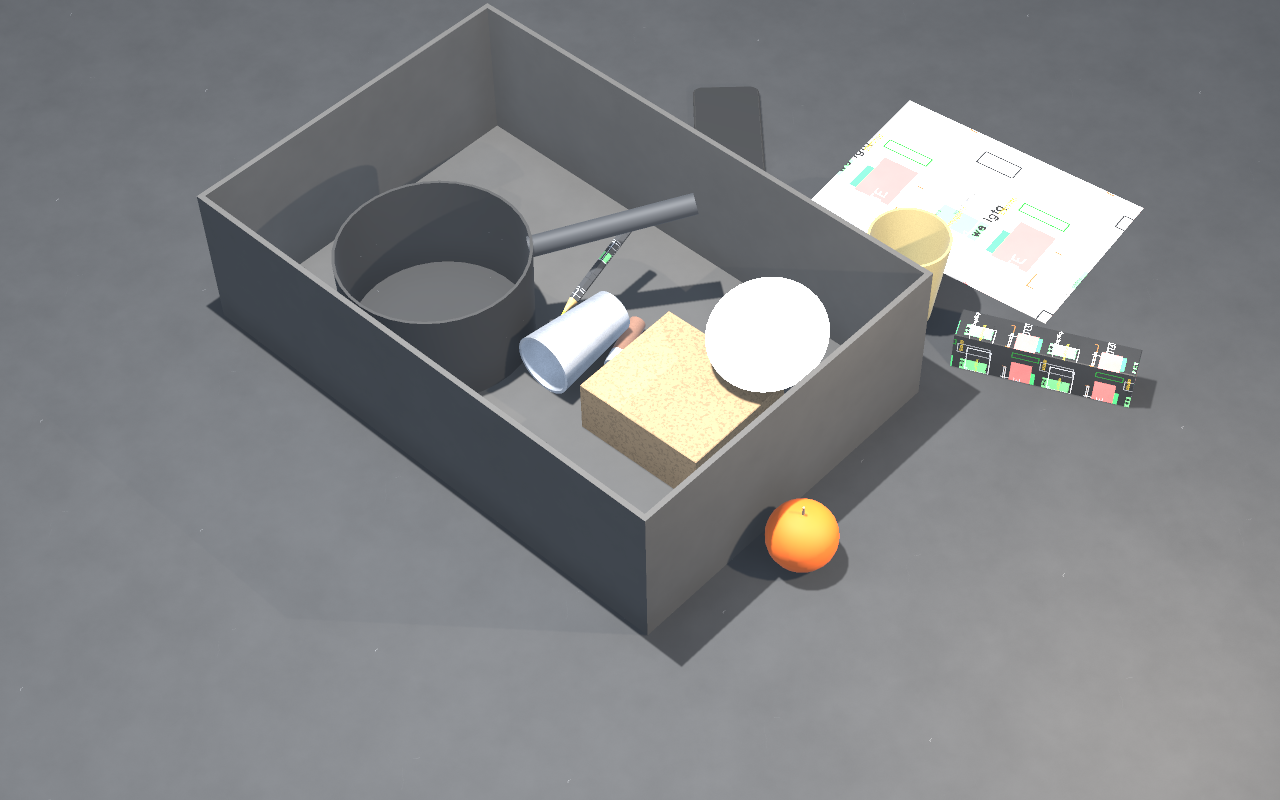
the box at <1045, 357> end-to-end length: 0.18 meters
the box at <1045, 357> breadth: 0.06 meters
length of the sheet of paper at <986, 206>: 0.29 meters
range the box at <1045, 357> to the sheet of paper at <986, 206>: 0.27 meters
